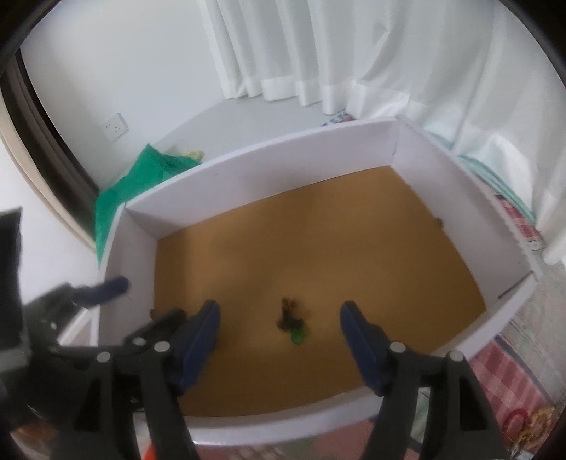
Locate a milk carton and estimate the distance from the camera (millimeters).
Not visible.
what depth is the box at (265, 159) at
Around 281 mm.
